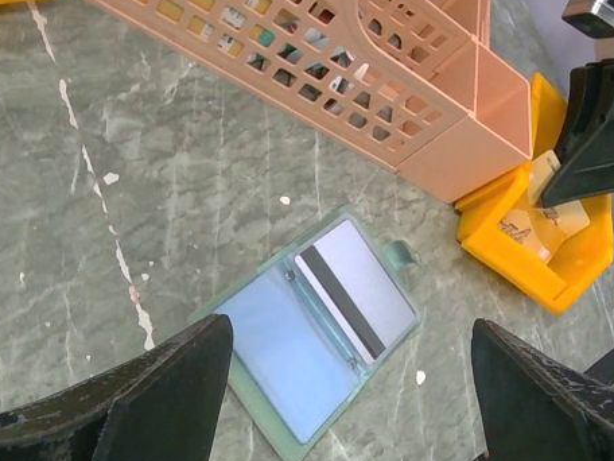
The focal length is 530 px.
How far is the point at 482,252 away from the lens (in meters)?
0.419

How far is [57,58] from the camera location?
323 mm

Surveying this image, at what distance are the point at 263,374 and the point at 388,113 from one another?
20.9 centimetres

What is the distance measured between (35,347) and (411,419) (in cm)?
23.6

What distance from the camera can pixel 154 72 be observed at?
13.91 inches

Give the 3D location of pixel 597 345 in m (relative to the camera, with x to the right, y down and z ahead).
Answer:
(0.295, 0.117, 0.504)

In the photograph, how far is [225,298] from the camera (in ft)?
1.045

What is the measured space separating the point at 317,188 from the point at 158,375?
295mm

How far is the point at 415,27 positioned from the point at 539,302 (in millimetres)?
270

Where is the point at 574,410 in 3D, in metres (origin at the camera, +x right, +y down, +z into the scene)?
(0.044, 0.029, 0.081)

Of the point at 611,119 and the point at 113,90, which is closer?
the point at 113,90

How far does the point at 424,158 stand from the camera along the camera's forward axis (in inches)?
16.21

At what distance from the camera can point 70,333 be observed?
0.271 metres

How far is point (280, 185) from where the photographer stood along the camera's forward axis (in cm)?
37.2

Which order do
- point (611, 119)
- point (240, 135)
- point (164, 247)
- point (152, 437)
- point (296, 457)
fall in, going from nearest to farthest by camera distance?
point (152, 437) < point (296, 457) < point (164, 247) < point (240, 135) < point (611, 119)

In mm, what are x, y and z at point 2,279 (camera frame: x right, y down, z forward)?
(-147, 24, 266)

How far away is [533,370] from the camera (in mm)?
103

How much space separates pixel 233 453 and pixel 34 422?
0.769 ft

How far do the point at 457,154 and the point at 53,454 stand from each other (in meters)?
0.375

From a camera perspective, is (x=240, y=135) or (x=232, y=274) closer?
(x=232, y=274)

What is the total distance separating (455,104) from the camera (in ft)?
1.184

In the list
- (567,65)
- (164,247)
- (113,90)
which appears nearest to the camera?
(164,247)

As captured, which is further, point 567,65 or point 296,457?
point 567,65
